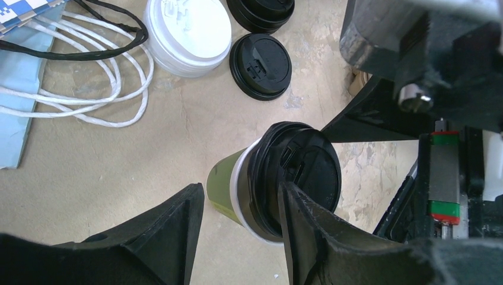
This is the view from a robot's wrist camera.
Is 0.4 m more than the distance from the fingertips to the white lid near (189, 33)? Return a boolean.
True
Is the green cup less than 0.11 m away from the gripper tips or not? Return a boolean.
True
Which way, and how far, should the hand shift sideways to be centered on the spare black lid near (260, 66)?
0.014 m to the right.
How far away along the pointing direction is the spare black lid near (260, 66) from the gripper fingertips?
0.213 m.
